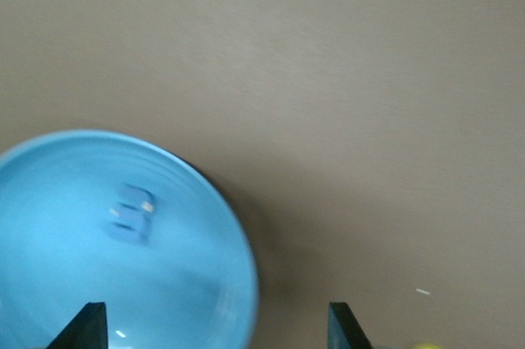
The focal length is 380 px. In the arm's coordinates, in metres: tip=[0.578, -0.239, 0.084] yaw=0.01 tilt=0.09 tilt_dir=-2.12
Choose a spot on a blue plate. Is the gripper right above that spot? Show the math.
Blue plate: pixel (80, 217)
Spot straight below the gripper: (231, 250)
Offset right in the picture: about -0.101 m
Offset up in the picture: about 0.017 m
Picture right, in the arm's axes = (cos(yaw), sin(yaw)) = (cos(0.01), sin(0.01)) = (1.000, 0.010)
Picture up, in the arm's axes = (-sin(yaw), cos(yaw)) = (-0.010, 1.000)
Move = offset right * picture right + offset up * picture up = -0.101 * (1.000, 0.010) + 0.017 * (-0.010, 1.000) = (-0.101, 0.016) m
Goal = tip + move = (0.578, -0.239) + (-0.101, 0.016) = (0.477, -0.223) m
Distance to move = sqrt((-0.101)^2 + 0.016^2) = 0.102 m
Lined up (within 0.02 m)? 0.102 >= 0.02, so no
